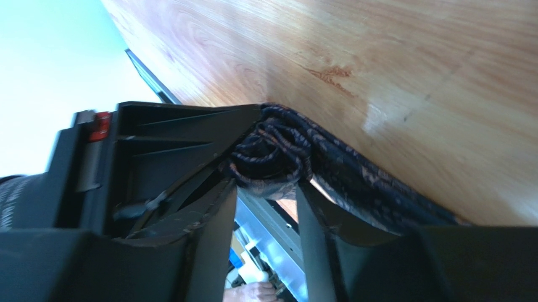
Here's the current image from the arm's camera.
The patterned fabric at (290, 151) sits 0.023m from the gripper's fingertips.
